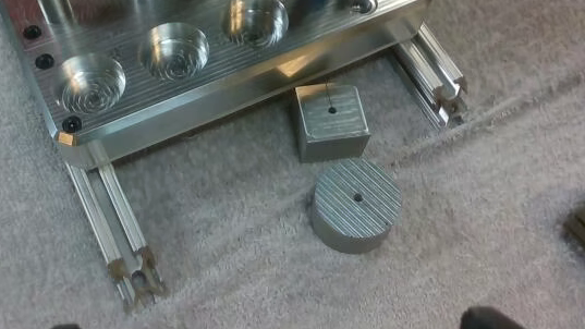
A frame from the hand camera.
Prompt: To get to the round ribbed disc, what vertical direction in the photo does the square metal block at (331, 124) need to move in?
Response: down

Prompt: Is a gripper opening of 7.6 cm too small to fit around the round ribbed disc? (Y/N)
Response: N

